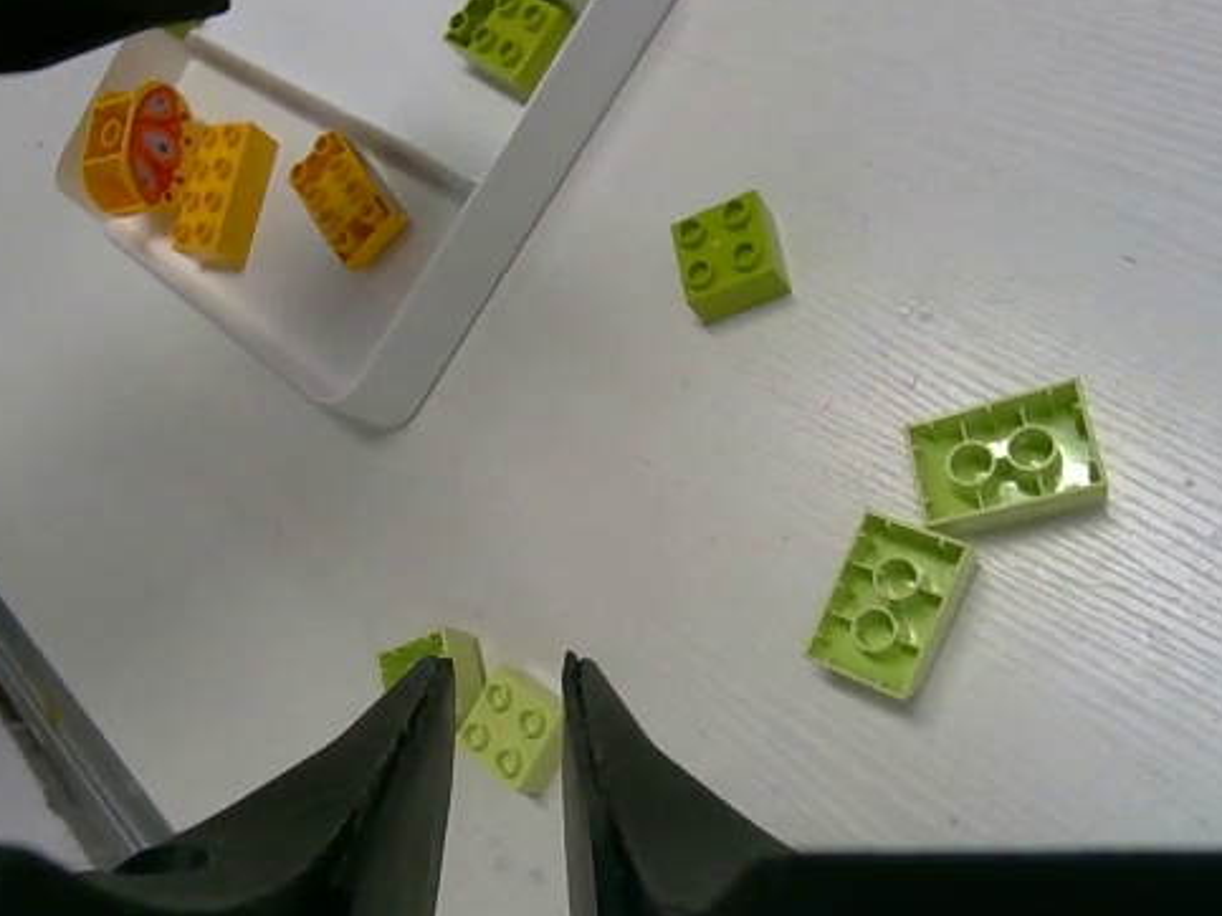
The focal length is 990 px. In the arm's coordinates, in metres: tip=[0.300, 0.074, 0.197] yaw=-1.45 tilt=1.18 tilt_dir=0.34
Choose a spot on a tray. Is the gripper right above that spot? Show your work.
Tray: pixel (327, 39)
Where the gripper would land: (807, 750)
Offset right in the image ≈ -0.208 m
Offset up in the image ≈ 0.338 m
Image right, in the arm's axes = (cos(yaw), sin(yaw)) = (cos(-1.45), sin(-1.45)) = (0.121, -0.993)
Image up, in the arm's axes = (-sin(yaw), cos(yaw)) = (0.993, 0.121)
Move = offset right × image right + offset up × image up = -0.208 × (0.121, -0.993) + 0.338 × (0.993, 0.121) = (0.310, 0.247) m
Goal = tip + move = (0.300, 0.074) + (0.310, 0.247) = (0.610, 0.321) m
Distance to move = √(0.310² + 0.247²) = 0.396 m
Lined up (within 0.02 m)? 0.396 ≥ 0.02, so no
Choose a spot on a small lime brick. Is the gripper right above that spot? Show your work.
Small lime brick: pixel (512, 727)
Where the gripper would land: (807, 750)
Offset right in the image ≈ -0.096 m
Offset up in the image ≈ 0.009 m
Image right, in the arm's axes = (cos(yaw), sin(yaw)) = (cos(-1.45), sin(-1.45)) = (0.121, -0.993)
Image up, in the arm's axes = (-sin(yaw), cos(yaw)) = (0.993, 0.121)
Move = offset right × image right + offset up × image up = -0.096 × (0.121, -0.993) + 0.009 × (0.993, 0.121) = (-0.003, 0.096) m
Goal = tip + move = (0.300, 0.074) + (-0.003, 0.096) = (0.297, 0.170) m
Distance to move = √((-0.003)² + 0.096²) = 0.096 m
Lined up (within 0.02 m)? 0.096 ≥ 0.02, so no
